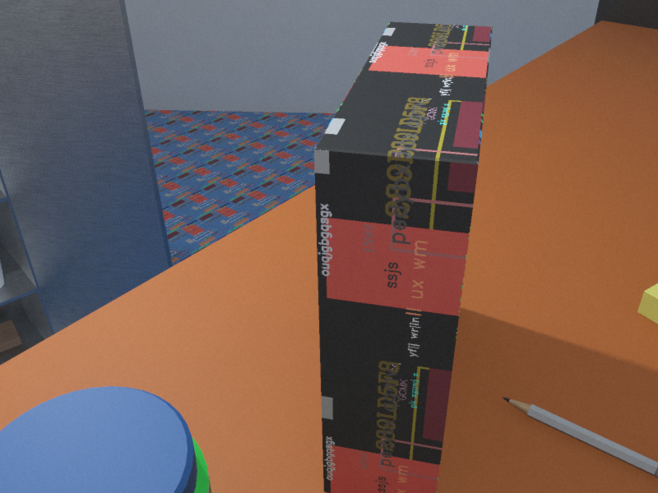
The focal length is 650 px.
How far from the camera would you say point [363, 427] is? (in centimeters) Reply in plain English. Roughly 32.3 centimeters.
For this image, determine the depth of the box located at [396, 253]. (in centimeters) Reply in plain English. Its depth is about 26.1 centimeters.
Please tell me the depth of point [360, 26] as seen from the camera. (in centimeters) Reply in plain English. Estimated at 281.3 centimeters.
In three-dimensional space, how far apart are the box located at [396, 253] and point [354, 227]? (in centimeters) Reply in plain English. Looks like 2.0 centimeters.
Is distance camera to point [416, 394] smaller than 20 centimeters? no
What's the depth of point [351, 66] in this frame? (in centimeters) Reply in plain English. It's 291.3 centimeters away.
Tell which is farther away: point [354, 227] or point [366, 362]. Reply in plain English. Point [366, 362].
